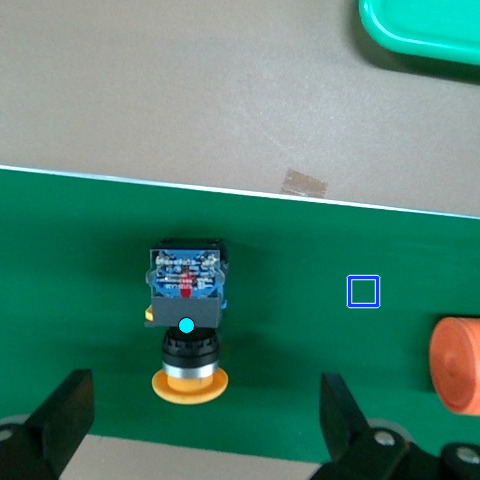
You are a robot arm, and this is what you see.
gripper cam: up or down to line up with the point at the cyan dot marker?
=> In the picture, up.
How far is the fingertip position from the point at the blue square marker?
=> It measures 9.3 cm.
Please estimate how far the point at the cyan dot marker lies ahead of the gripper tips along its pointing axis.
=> Approximately 1.5 cm.
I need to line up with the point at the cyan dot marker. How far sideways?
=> Maybe 1.1 cm left.
